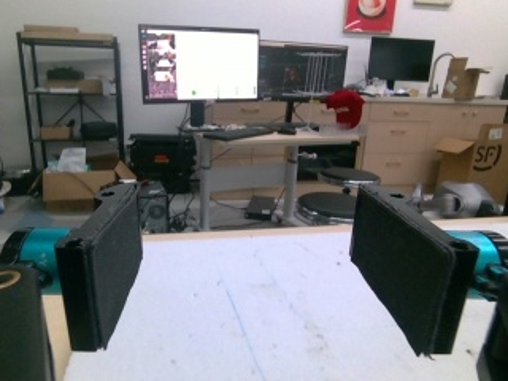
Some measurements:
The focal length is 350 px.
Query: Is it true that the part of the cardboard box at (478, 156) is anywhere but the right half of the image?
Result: No
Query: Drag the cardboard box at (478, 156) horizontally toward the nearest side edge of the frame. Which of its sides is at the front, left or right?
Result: Right
